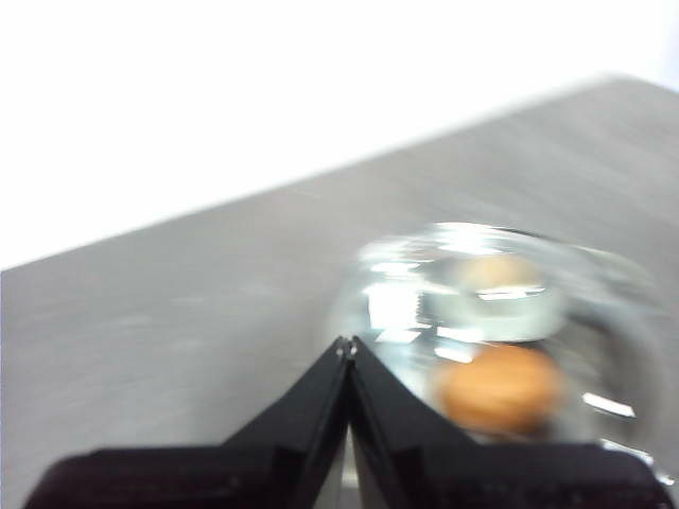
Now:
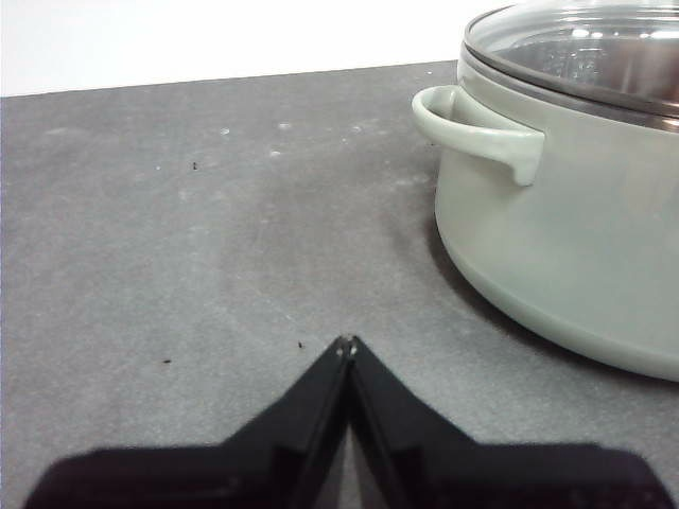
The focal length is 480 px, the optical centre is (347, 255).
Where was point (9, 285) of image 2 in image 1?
out of view
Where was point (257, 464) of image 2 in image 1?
on the gripper
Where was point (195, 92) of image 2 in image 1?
[76, 267]
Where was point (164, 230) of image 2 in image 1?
hidden
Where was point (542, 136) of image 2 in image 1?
hidden
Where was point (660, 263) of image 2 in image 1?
out of view
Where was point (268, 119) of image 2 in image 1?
[157, 296]
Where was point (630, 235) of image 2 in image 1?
out of view
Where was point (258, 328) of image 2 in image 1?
out of view
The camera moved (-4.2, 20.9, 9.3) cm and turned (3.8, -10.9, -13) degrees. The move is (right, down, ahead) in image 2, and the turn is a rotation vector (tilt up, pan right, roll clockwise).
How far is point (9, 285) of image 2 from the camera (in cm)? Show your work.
Same point in image 1: out of view, so can't triangulate
Depth ≈ 32.0 cm
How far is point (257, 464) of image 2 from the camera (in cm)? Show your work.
Same point in image 1: it moves with the camera, so can't triangulate
Depth ≈ 5.4 cm
